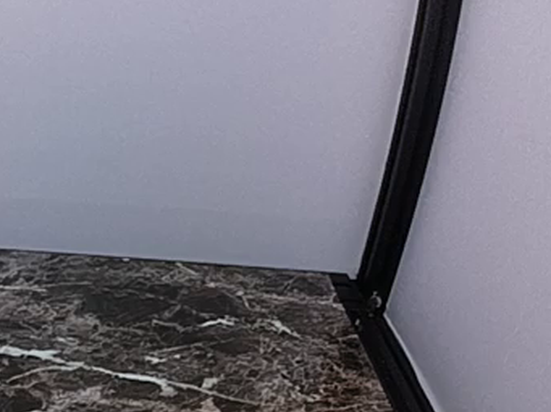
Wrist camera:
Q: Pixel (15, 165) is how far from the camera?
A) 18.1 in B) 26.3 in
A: A) 18.1 in
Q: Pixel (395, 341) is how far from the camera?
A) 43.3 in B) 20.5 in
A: B) 20.5 in
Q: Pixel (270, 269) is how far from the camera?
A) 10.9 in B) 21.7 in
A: B) 21.7 in
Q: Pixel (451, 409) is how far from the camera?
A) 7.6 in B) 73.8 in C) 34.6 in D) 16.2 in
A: D) 16.2 in
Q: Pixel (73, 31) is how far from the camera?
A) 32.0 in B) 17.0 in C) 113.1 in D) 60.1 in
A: B) 17.0 in
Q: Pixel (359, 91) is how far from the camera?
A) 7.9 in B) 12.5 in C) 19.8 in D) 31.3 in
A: C) 19.8 in
